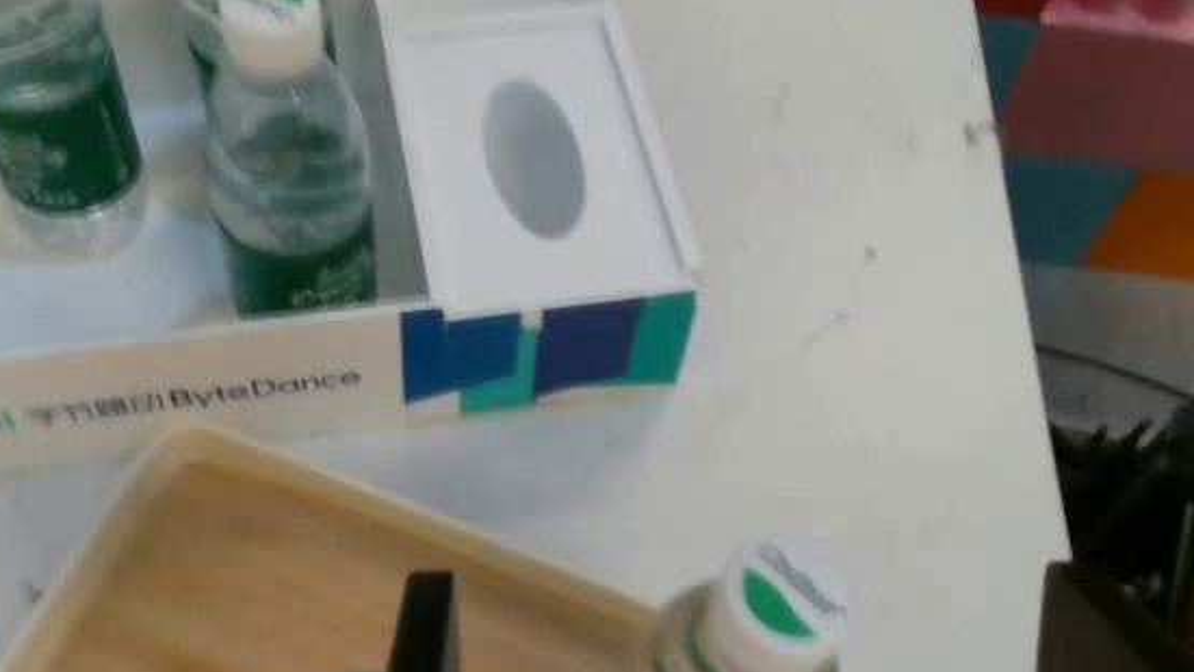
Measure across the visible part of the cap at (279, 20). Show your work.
Physical span ~ 3.1 cm
Edges: (222, 20), (321, 20)
Span in the image = 321 - 222 = 99 px
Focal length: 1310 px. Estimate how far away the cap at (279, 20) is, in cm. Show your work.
Depth = focal length * physical span / span in the image = 1310 * 3.1 / 99 = 41.0 cm
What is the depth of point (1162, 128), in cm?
111.2
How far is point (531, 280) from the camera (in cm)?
50.5
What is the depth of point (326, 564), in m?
0.52
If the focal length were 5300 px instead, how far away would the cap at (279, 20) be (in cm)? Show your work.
Depth = focal length * physical span / span in the image = 5300 * 3.1 / 99 = 166.0 cm
